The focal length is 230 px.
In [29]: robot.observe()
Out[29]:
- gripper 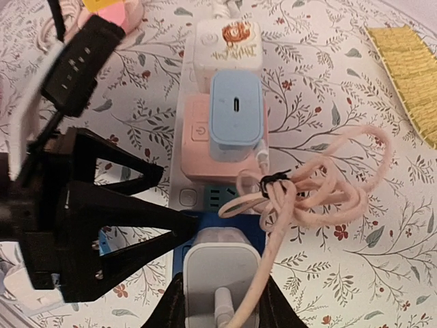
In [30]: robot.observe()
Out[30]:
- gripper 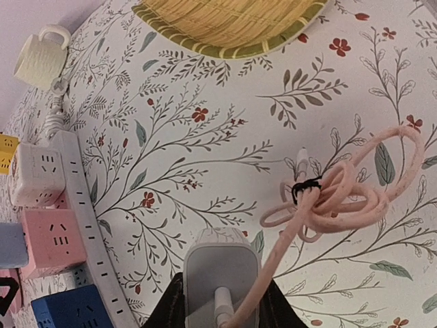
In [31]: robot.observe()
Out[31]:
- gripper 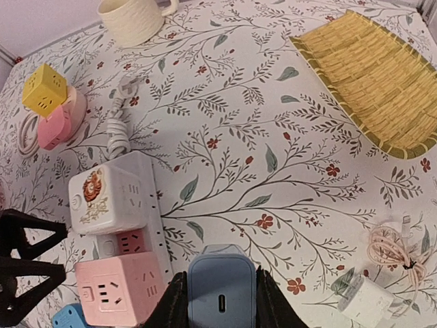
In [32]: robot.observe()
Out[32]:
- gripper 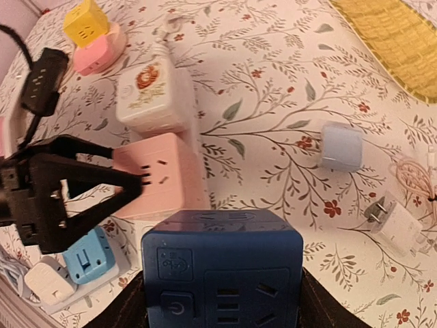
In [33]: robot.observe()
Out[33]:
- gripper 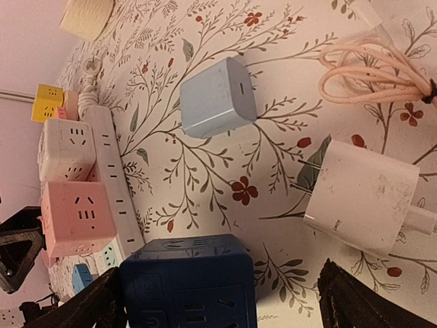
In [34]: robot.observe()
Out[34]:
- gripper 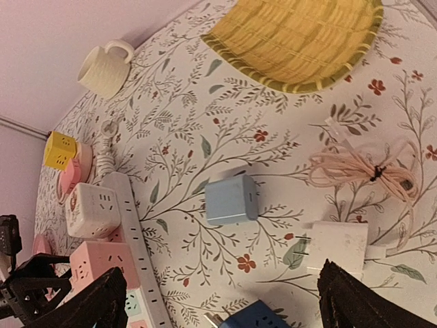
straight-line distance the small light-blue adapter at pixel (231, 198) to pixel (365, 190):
116 millimetres
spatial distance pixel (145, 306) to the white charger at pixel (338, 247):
212 millimetres
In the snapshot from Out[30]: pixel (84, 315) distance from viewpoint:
155 millimetres
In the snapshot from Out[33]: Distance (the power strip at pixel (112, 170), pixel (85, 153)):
35 millimetres
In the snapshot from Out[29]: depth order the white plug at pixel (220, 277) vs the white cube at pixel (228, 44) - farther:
The white cube
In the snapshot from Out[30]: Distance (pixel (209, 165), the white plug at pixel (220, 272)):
113 millimetres
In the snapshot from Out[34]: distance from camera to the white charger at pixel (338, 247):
142 millimetres
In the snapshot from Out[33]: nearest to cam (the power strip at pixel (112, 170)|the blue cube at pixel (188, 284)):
The blue cube
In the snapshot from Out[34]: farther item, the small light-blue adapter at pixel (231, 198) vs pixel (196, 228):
Pixel (196, 228)
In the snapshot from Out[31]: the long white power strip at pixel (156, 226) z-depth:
235 millimetres
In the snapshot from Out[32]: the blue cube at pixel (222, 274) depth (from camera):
75 millimetres
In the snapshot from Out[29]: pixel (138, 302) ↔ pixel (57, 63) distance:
235 millimetres
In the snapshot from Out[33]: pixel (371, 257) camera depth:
95 millimetres
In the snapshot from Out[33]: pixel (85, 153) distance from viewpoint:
215 millimetres
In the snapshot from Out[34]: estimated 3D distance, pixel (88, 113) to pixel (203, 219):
468 millimetres
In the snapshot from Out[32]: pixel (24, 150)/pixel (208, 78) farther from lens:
Pixel (208, 78)
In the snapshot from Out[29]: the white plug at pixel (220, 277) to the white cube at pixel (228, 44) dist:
166 millimetres
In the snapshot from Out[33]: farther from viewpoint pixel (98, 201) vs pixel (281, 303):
Pixel (98, 201)
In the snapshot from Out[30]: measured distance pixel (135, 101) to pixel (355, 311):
273 millimetres
